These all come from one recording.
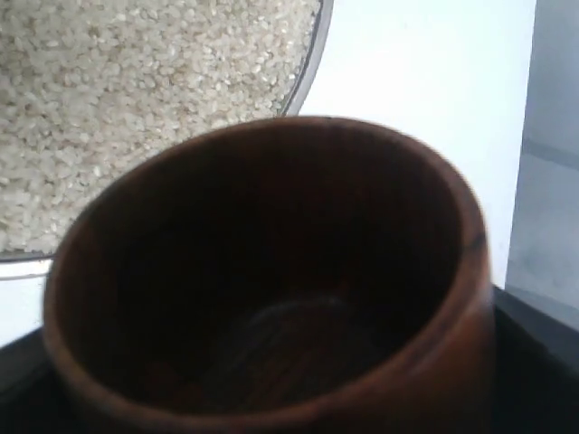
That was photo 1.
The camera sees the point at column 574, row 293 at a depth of 22 inches.
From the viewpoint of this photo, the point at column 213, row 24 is 7 inches away.
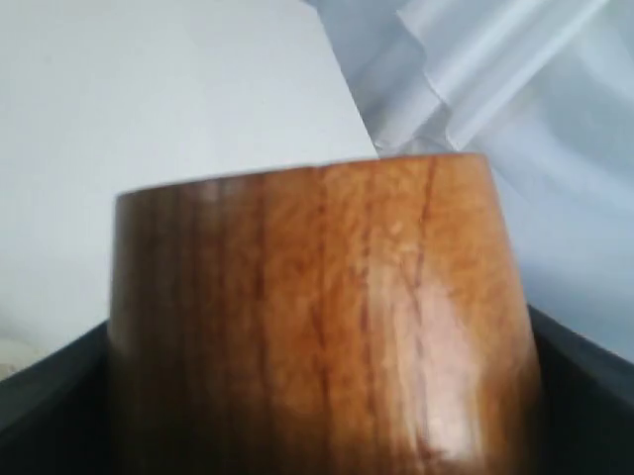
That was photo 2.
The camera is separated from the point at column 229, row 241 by 3 inches.
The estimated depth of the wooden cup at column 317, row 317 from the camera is 3 inches.
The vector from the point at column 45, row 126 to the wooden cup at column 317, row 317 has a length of 17 inches.
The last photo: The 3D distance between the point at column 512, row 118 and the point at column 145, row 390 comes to 33 inches.
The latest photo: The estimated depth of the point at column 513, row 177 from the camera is 31 inches.
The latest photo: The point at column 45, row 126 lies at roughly 16 inches from the camera.
